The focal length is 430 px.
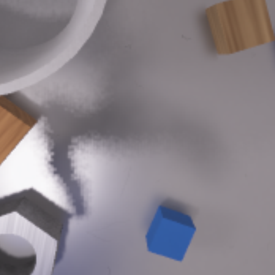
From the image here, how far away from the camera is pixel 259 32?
18.7cm

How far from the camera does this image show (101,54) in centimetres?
20.9

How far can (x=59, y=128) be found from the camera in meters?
0.21

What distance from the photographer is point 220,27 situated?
0.19m

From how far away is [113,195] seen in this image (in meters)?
0.22

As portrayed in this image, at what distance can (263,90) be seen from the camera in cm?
21.6
